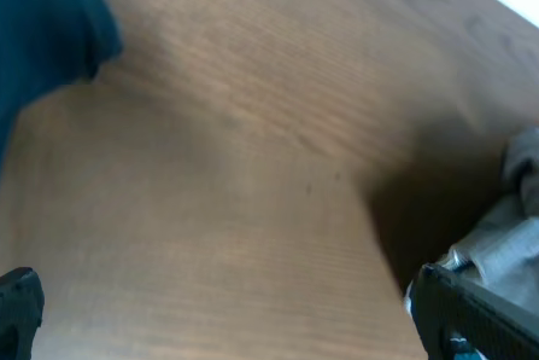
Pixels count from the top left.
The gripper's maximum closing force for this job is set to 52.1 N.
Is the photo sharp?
No, the photo is blurry overall.
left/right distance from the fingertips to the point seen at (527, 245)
right 23.8 cm
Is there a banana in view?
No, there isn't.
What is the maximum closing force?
The maximum closing force is 52.1 N.
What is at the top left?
It looks like a piece of dark teal-blue fabric.
